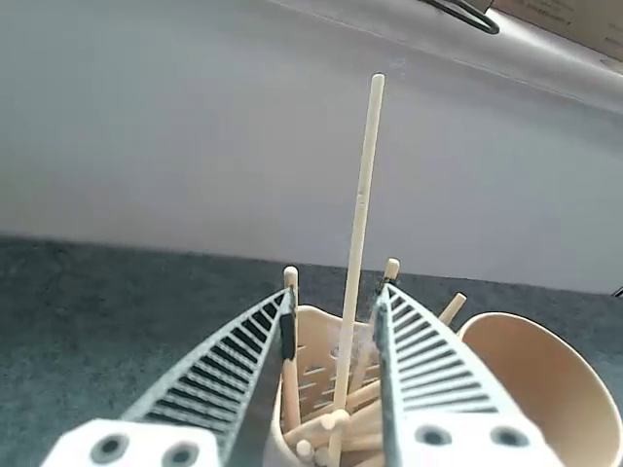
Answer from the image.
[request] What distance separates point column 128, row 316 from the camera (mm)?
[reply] 355 mm
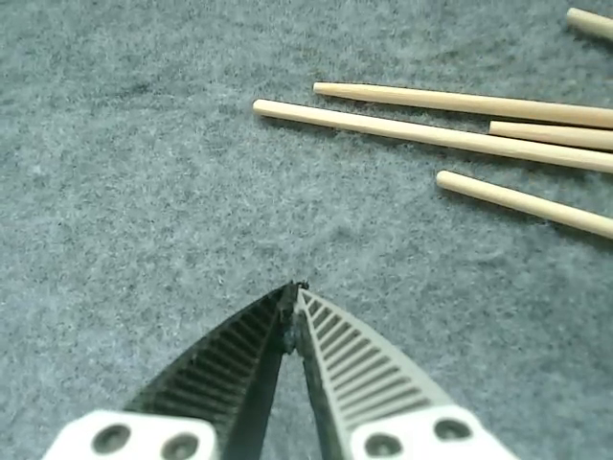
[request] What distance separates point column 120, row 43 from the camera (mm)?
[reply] 191 mm
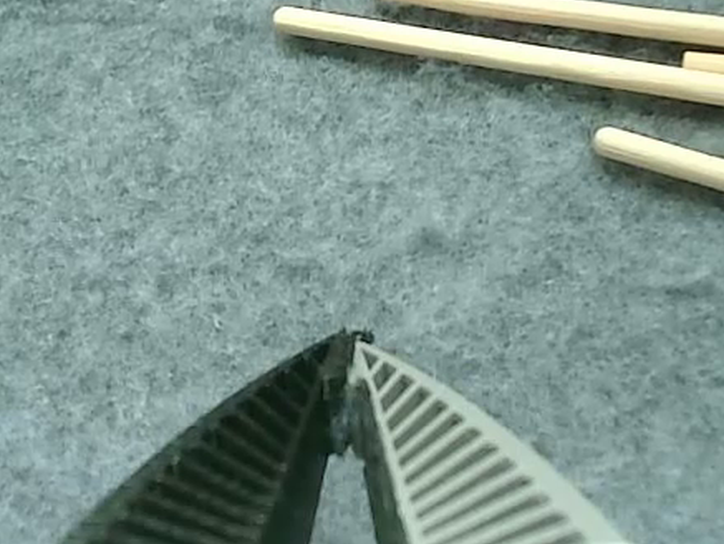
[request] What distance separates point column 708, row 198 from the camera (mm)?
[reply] 140 mm
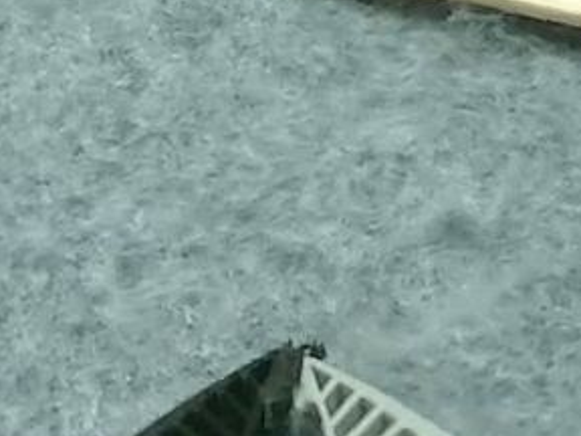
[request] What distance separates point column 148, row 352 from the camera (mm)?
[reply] 160 mm
